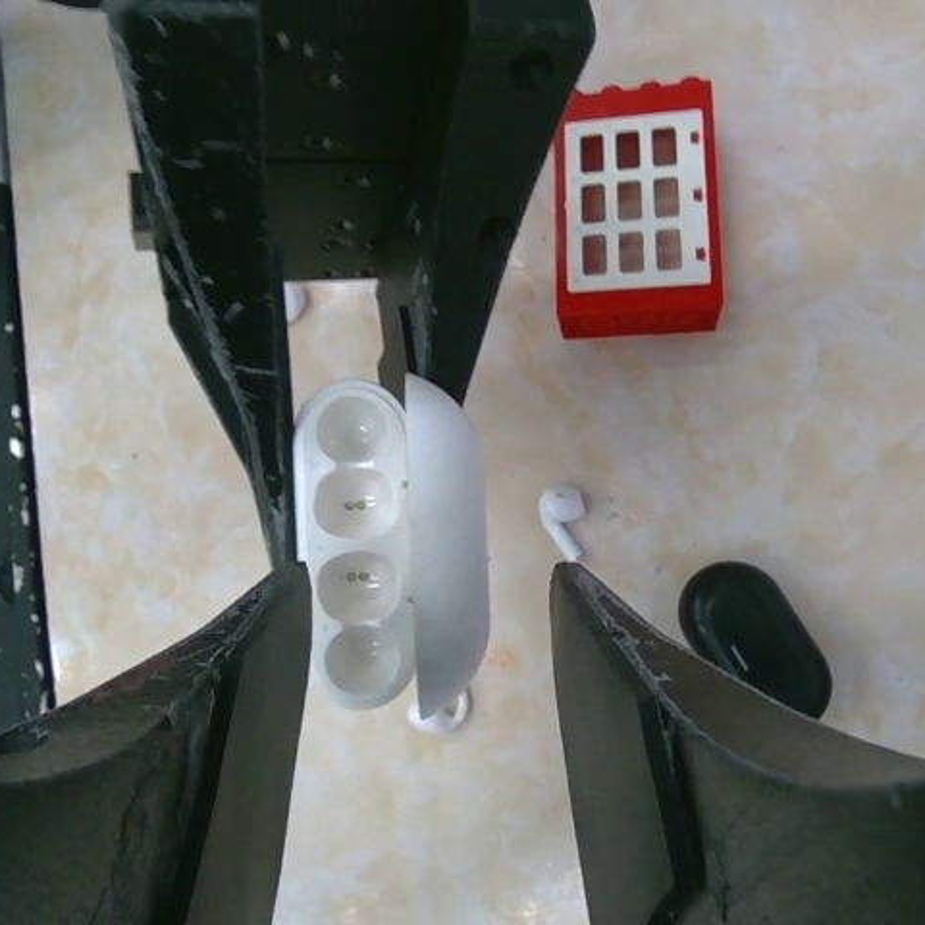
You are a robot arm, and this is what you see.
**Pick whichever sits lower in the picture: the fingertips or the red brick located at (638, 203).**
The fingertips

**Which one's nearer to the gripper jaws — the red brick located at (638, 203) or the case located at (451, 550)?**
The case

